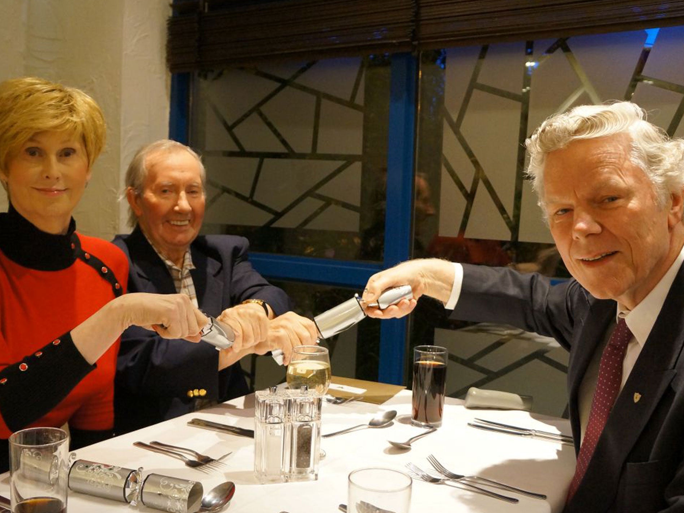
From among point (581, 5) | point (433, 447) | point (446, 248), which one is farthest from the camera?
point (446, 248)

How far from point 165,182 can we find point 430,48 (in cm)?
131

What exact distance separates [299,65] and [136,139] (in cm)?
89

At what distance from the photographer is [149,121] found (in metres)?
3.42

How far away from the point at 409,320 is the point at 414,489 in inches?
72.5

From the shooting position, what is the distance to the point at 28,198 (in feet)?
5.89

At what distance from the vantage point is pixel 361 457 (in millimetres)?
1401

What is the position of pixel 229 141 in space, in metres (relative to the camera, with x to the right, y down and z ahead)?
(-0.60, -0.62, 3.57)

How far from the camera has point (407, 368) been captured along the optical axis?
9.98ft

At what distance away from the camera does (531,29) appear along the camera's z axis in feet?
8.66

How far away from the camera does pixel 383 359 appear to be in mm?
3065

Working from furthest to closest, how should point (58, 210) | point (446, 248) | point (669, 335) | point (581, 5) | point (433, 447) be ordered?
point (446, 248) → point (581, 5) → point (58, 210) → point (433, 447) → point (669, 335)

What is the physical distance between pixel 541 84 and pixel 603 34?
30cm

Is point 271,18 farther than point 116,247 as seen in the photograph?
Yes

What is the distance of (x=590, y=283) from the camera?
141 cm

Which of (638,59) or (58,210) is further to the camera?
(638,59)

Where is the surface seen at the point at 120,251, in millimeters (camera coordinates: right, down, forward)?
(-696, -15, 2087)

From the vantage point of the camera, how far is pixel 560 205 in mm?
1422

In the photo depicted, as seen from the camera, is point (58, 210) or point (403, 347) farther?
point (403, 347)

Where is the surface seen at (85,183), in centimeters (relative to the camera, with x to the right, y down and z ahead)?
(-75, -22, 195)

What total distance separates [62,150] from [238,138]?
5.70ft

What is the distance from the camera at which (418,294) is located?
2.01 m

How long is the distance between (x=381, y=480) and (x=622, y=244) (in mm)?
727
